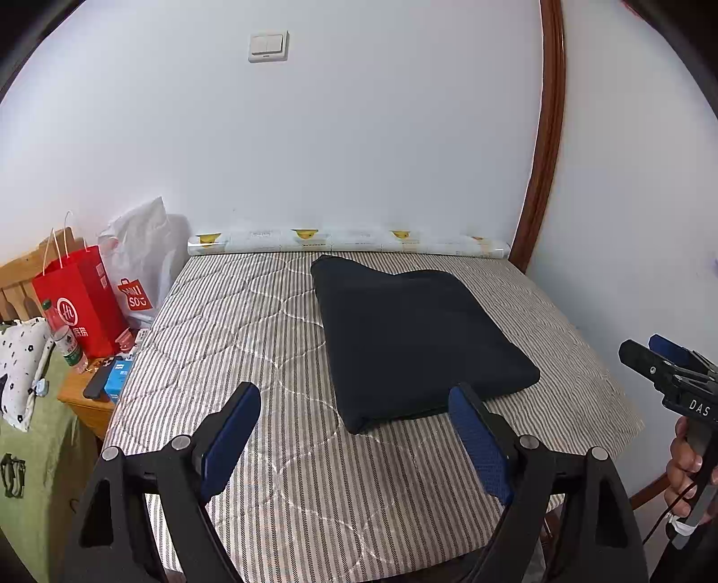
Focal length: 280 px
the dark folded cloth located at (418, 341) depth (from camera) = 13.4 inches.
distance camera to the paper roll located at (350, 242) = 25.1 inches.
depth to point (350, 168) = 23.5 inches.
